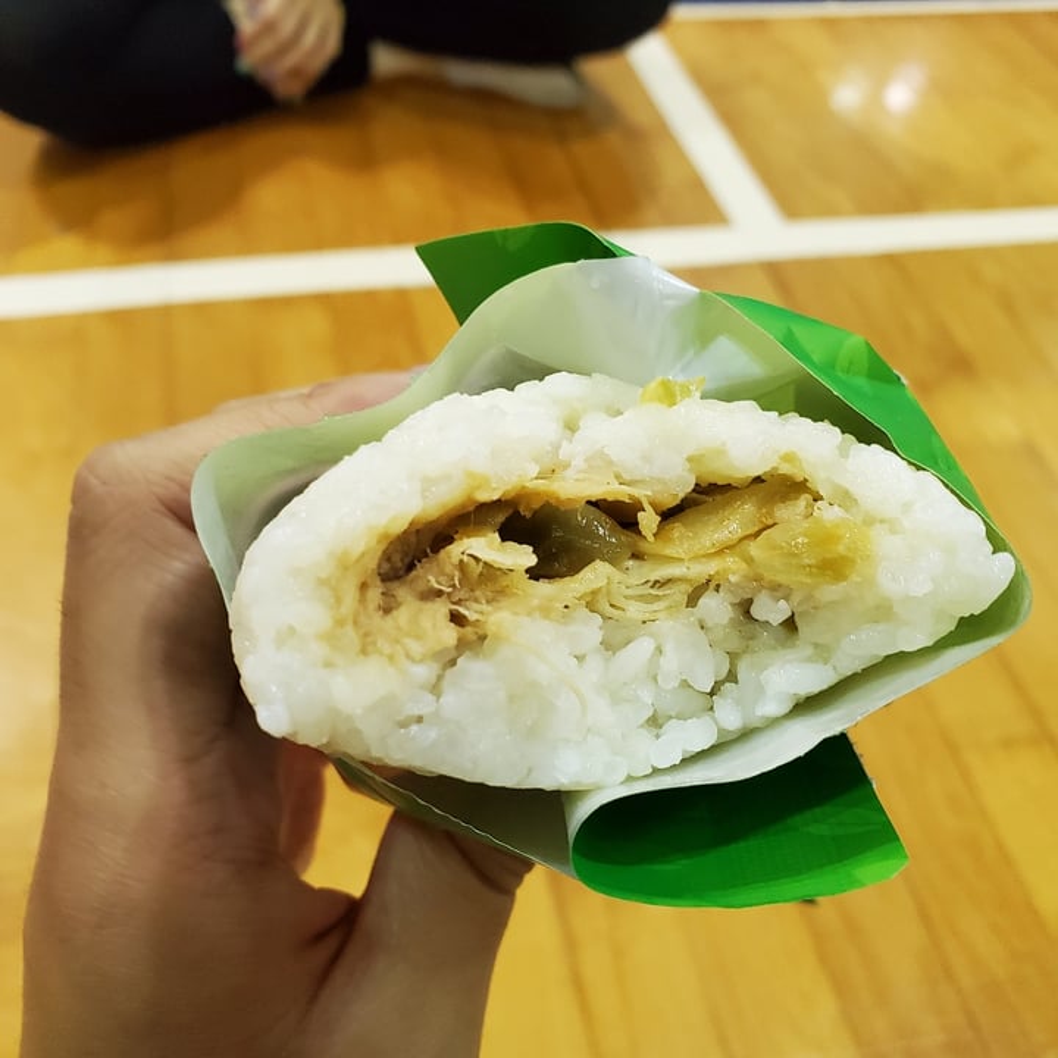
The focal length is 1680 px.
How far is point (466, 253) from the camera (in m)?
0.203
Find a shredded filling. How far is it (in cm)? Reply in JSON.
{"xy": [600, 556], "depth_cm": 18.3}
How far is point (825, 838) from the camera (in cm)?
19.0
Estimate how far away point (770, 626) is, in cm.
18.8
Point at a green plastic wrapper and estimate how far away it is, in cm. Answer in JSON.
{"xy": [728, 788], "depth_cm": 19.6}
